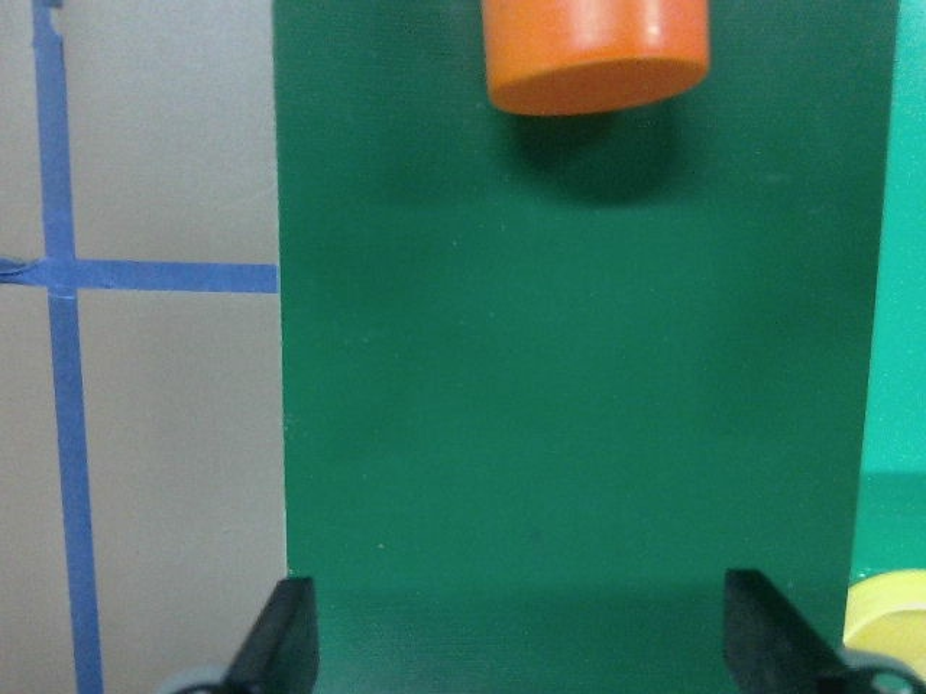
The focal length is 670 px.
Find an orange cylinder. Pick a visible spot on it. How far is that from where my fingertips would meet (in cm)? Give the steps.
Where the fingertips would meet: pixel (515, 589), depth ≈ 16.0 cm
Orange cylinder: pixel (560, 57), depth ≈ 12.2 cm
Ahead = object depth - fingertip depth = 12.2 - 16.0 = -3.8 cm
Right of the fingertips ≈ 0.5 cm
Down from the fingertips ≈ -11.0 cm
Distance = √(ahead² + right² + down²) = √((-3.8)² + 0.5² + (-11.0)²) = 11.6 cm
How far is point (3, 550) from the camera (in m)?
0.245
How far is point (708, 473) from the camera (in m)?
0.173
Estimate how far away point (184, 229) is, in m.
0.230
